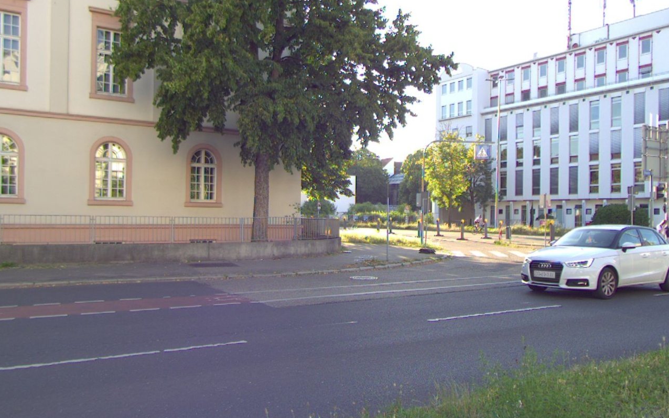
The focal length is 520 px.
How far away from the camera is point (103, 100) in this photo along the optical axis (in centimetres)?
1893

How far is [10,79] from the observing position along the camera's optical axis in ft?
57.2

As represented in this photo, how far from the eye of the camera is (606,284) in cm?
1053

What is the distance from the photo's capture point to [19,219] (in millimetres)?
17438

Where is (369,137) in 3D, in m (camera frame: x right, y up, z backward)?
(1.23, 2.44, -18.34)

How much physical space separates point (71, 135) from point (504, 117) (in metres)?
61.5

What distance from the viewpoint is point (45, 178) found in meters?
17.9

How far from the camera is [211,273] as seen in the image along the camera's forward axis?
13.6 metres

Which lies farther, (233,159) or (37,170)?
(233,159)

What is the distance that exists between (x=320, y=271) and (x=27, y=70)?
40.7ft

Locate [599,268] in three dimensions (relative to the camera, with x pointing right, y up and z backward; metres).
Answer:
(5.21, -1.14, -10.33)

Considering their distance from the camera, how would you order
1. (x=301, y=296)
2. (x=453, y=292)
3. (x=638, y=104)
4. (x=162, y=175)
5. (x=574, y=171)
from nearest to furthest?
1. (x=301, y=296)
2. (x=453, y=292)
3. (x=162, y=175)
4. (x=638, y=104)
5. (x=574, y=171)

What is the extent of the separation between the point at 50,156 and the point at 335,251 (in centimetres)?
1098

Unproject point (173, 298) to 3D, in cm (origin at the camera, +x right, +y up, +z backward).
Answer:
(-293, -156, -931)

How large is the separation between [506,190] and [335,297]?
211 feet

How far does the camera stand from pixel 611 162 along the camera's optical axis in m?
60.4

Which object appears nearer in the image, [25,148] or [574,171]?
[25,148]

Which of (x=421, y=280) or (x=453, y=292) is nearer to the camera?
(x=453, y=292)

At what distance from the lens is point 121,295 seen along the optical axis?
31.7 ft

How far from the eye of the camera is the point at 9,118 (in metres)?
17.3

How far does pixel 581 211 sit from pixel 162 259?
57686mm

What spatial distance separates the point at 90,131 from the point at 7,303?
11545mm

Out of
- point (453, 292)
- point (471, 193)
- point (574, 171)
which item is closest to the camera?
point (453, 292)
